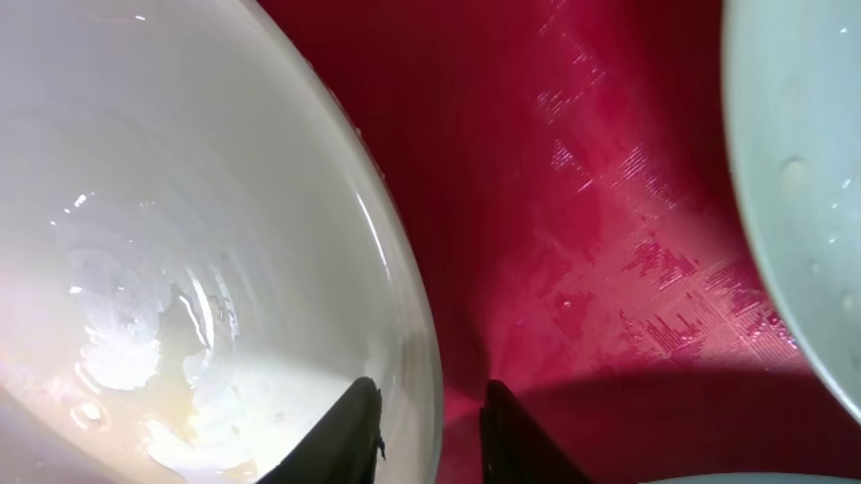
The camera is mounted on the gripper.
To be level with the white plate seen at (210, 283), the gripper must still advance 0.015 metres.
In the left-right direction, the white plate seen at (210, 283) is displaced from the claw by 0.050 metres left.
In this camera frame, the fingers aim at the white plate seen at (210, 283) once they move up.
